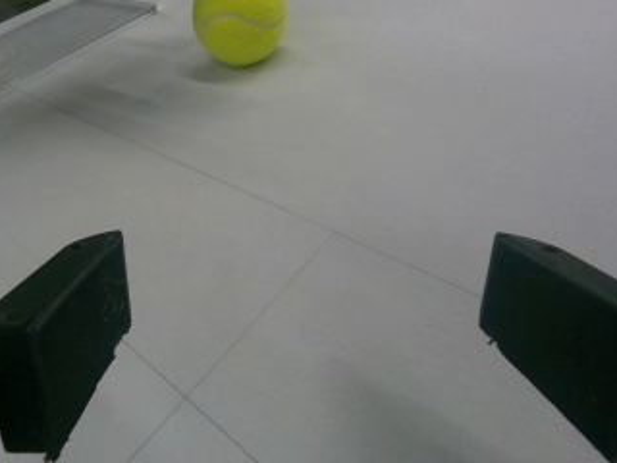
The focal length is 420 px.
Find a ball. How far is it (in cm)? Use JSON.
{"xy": [240, 29], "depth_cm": 27.8}
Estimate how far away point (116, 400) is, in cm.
15.2
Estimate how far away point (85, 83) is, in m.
0.340
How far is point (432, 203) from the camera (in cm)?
19.2
